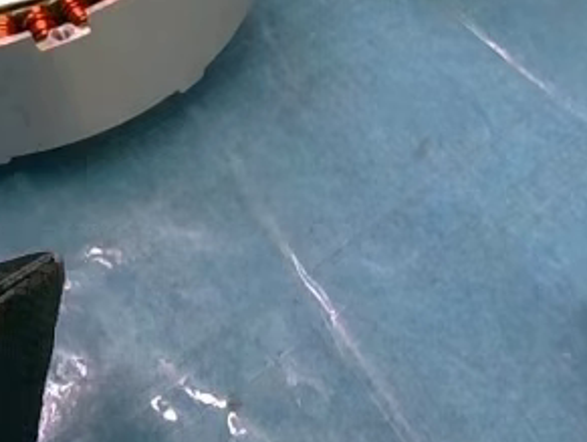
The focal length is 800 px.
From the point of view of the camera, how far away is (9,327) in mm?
81

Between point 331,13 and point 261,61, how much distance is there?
0.061 feet

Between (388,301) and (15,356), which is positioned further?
(388,301)

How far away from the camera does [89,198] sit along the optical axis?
135 millimetres

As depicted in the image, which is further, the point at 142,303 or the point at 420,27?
the point at 420,27

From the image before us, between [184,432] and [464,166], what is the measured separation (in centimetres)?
6.3

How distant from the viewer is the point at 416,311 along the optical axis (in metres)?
0.122

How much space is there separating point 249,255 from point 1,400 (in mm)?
55

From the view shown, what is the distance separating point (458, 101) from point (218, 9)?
4.6cm

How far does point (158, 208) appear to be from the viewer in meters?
0.133

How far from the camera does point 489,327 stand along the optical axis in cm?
12.0

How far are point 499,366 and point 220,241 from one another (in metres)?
0.046

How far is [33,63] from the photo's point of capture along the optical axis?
11.3 centimetres

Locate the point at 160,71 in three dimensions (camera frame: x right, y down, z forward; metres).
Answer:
(-0.021, -0.024, 0.127)

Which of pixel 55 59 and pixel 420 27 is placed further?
pixel 420 27

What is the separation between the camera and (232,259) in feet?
0.418

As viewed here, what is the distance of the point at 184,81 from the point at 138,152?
0.016 m

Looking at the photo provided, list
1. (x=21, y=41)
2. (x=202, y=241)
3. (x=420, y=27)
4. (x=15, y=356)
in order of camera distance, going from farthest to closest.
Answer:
(x=420, y=27), (x=202, y=241), (x=21, y=41), (x=15, y=356)

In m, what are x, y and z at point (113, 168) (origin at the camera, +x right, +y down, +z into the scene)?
(-0.031, -0.009, 0.138)

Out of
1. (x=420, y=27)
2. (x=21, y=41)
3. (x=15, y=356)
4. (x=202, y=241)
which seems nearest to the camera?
(x=15, y=356)

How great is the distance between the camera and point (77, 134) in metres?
0.127

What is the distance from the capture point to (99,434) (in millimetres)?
113

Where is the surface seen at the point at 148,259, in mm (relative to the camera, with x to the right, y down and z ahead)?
(-23, 6, 128)
